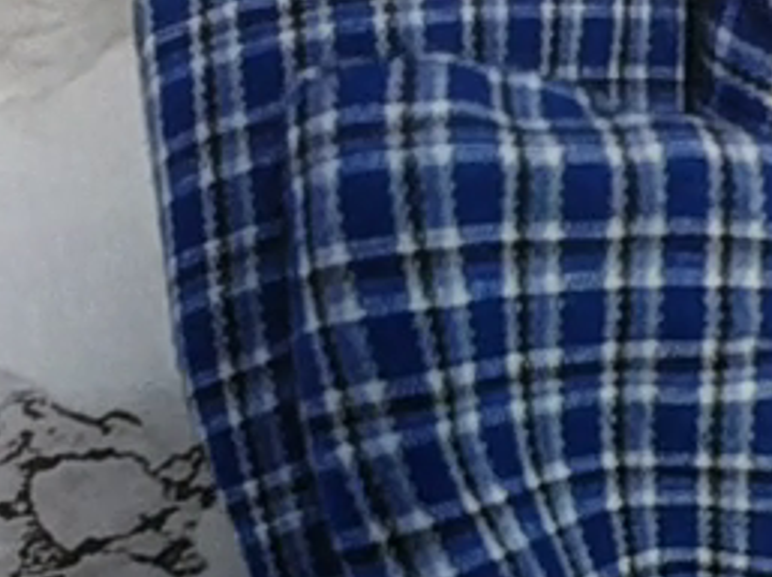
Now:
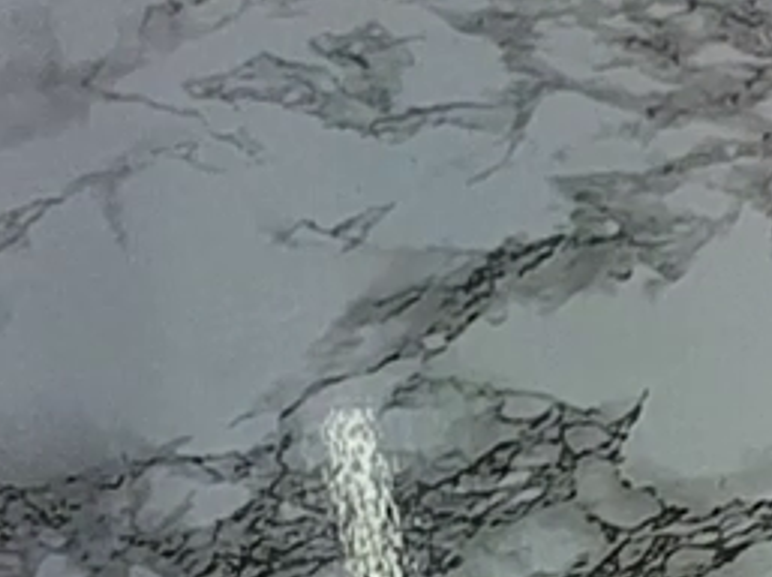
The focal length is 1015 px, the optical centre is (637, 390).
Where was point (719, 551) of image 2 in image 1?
out of view
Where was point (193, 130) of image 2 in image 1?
out of view
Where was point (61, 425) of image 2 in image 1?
out of view
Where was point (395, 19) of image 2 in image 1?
out of view
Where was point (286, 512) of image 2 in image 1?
out of view
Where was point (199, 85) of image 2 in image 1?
out of view
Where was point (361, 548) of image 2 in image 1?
out of view
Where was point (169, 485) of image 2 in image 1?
out of view
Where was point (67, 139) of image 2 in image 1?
out of view
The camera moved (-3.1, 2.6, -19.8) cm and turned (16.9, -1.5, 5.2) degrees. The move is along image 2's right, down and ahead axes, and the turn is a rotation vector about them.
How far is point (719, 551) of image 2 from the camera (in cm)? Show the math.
Match in image 1: out of view, so can't triangulate
Depth by eye ≈ 27.7 cm
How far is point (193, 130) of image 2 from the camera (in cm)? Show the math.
Match in image 1: out of view, so can't triangulate
Depth by eye ≈ 26.8 cm
